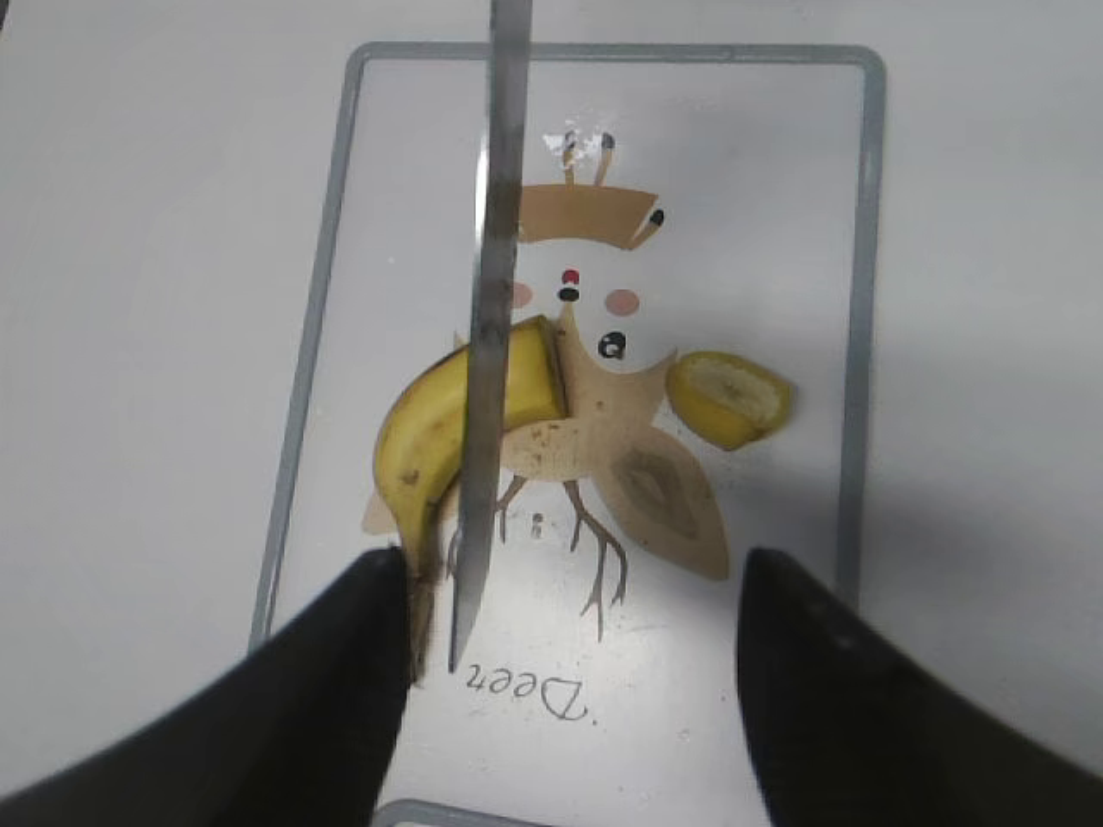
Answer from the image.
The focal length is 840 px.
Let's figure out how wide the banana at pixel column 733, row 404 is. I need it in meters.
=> Measured across, the banana at pixel column 733, row 404 comes to 0.042 m.
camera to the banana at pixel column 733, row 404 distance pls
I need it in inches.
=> The distance between the lens and the banana at pixel column 733, row 404 is 11.6 in.
